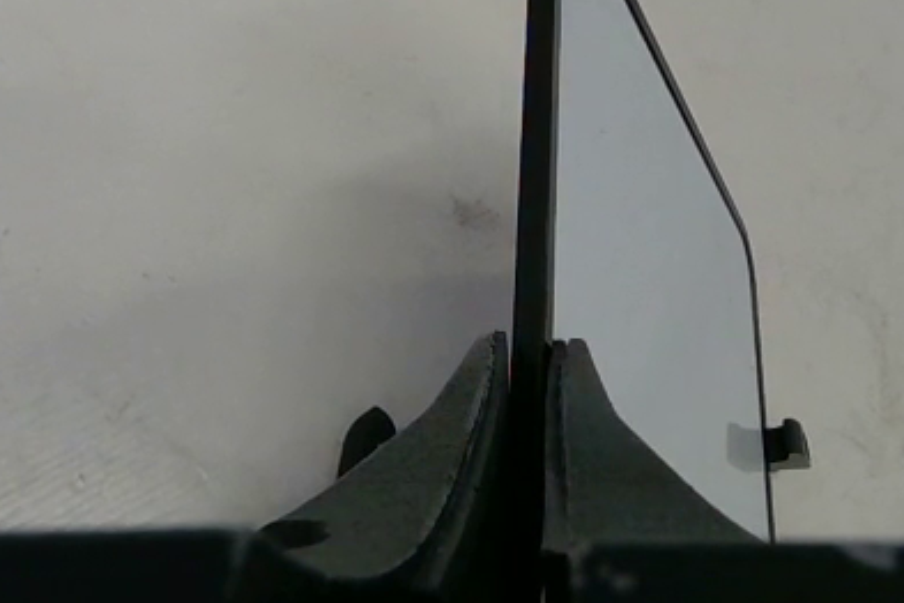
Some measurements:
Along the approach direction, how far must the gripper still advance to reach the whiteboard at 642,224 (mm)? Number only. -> 63
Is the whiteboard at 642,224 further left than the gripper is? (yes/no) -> No
